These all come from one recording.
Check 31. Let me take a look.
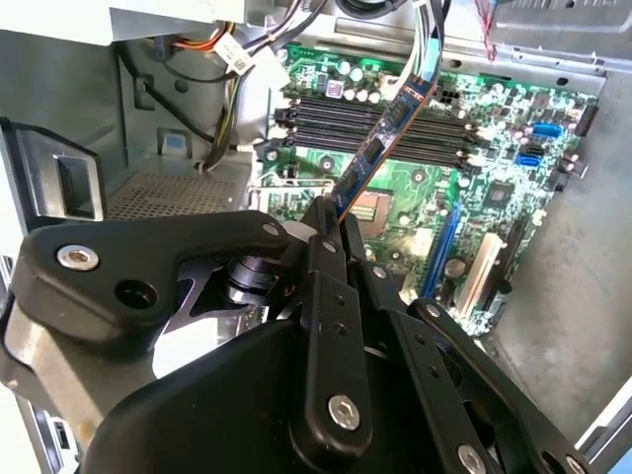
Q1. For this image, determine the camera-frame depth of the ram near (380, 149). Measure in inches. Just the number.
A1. 5.8

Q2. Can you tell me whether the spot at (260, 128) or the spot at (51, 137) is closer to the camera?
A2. spot at (51, 137)

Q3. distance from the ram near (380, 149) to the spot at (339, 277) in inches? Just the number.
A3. 2.3

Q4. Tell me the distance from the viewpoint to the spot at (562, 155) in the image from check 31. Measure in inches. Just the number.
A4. 12.2

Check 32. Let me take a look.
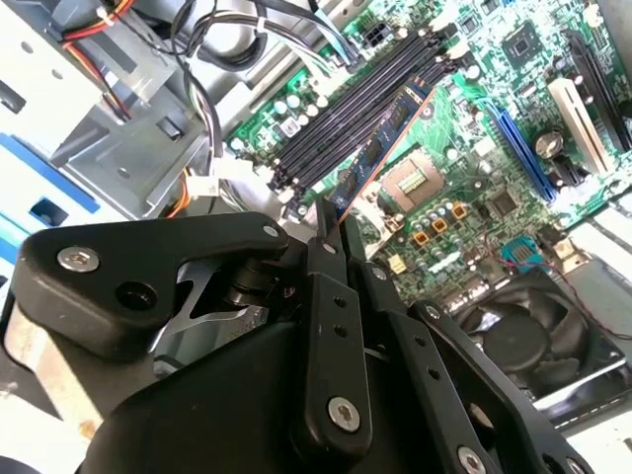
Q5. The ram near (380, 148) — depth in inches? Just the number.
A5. 6.4

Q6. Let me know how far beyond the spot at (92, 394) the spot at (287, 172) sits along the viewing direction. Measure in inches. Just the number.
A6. 9.1

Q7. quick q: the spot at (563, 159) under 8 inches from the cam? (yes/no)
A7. no

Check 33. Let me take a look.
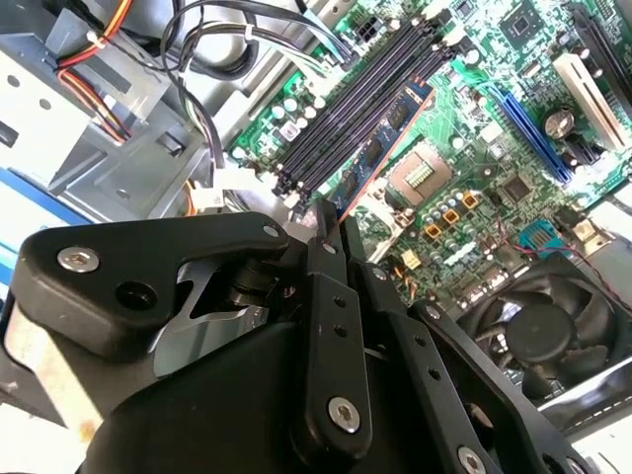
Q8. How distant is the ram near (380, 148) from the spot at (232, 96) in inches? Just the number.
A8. 5.8

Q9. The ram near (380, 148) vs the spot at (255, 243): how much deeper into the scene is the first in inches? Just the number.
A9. 2.4

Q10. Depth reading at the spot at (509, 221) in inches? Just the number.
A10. 12.7

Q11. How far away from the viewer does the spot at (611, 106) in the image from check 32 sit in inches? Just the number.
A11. 10.7

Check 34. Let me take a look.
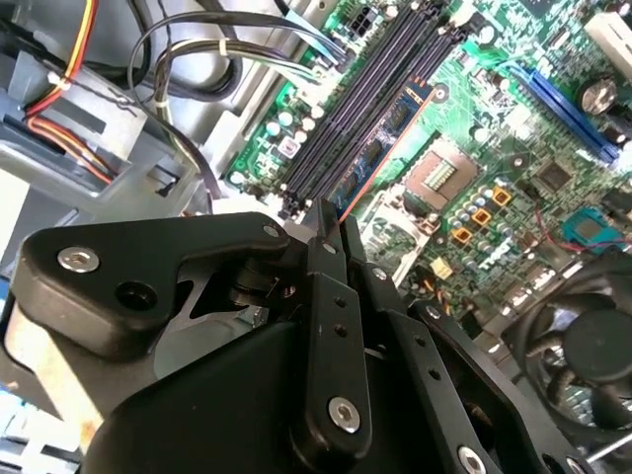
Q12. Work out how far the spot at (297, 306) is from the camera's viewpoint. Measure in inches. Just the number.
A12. 3.8

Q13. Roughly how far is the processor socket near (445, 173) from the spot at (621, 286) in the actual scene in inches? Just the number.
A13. 4.8

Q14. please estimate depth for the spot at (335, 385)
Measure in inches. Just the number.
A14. 2.6

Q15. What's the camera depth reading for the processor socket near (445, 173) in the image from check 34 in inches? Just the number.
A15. 10.4

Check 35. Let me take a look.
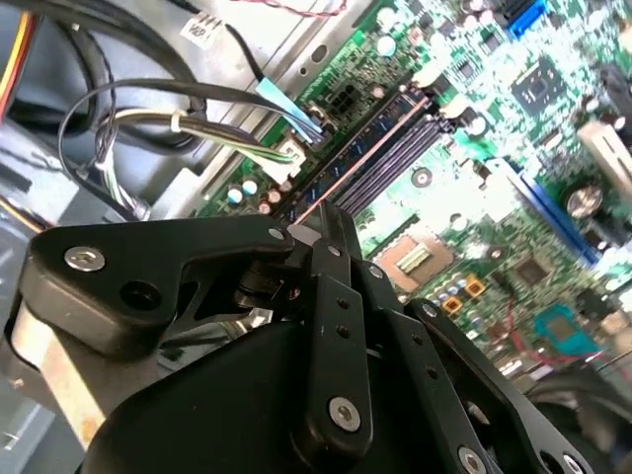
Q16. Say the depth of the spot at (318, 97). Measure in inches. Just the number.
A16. 7.7

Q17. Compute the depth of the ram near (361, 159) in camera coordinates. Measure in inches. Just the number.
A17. 6.9

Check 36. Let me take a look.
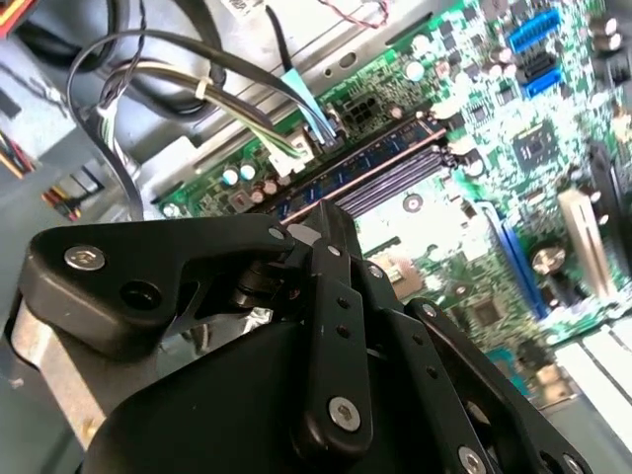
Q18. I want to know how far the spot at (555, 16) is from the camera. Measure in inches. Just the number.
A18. 7.0

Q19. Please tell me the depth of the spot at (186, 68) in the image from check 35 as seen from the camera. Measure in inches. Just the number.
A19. 6.8

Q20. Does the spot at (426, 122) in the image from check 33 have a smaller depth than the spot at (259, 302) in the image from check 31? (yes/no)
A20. no

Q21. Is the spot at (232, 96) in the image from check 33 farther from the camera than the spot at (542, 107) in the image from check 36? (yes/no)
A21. yes

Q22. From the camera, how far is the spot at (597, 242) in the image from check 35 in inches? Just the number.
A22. 9.2

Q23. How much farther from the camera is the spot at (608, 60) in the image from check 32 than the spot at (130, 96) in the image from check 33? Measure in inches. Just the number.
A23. 1.6

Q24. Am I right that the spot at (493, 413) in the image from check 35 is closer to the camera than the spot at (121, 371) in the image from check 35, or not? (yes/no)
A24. no

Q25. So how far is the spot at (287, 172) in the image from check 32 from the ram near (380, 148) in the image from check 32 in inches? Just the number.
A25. 5.4

